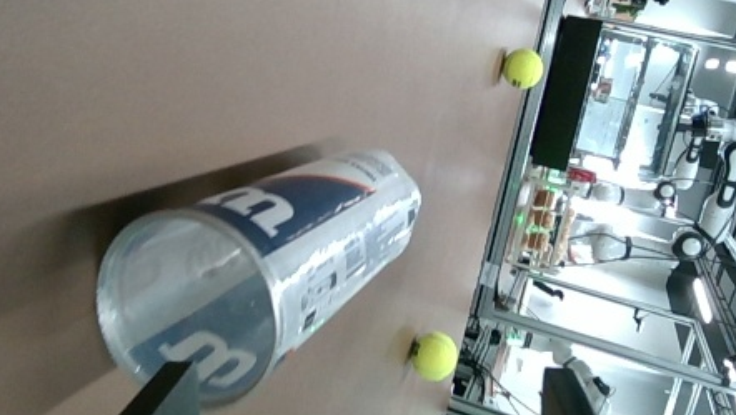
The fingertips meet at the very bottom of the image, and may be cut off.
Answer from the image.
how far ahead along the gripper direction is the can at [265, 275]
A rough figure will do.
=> 7 centimeters
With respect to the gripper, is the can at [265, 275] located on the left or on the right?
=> left
